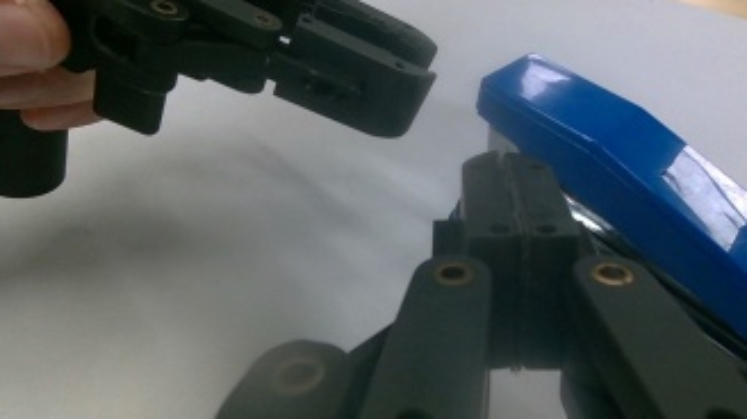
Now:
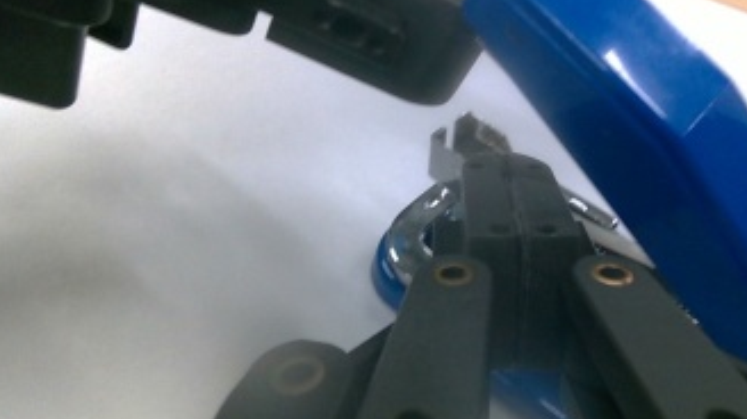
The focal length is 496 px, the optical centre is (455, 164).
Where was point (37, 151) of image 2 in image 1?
[187, 154]
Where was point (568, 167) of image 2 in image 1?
hidden
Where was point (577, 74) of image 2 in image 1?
moved
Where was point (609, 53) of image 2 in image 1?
moved
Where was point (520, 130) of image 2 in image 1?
hidden
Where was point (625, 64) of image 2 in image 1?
moved
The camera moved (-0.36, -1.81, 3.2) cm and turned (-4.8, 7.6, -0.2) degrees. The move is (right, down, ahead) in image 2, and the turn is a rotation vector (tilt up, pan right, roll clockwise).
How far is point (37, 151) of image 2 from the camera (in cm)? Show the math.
Same point in image 1: (187, 154)
Lens distortion: small
With the camera's turn undone = (187, 154) rotated by (4.8, -7.6, 0.2) degrees = (93, 108)
Disparity in x = 93 - 37 = 56 px
Pixels from centre = 93 - 455 = -362 px
Depth = (focal length * move right - pixels from centre * move ahead) / disparity = (496 * (-0.36) - (-362) * 3.2) / 56 = (-178.56 - (-1158.4)) / 56 = 979.84 / 56 = 17.5 cm
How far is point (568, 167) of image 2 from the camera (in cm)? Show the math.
Same point in image 1: hidden, so can't triangulate
Depth by eye: about 17.2 cm
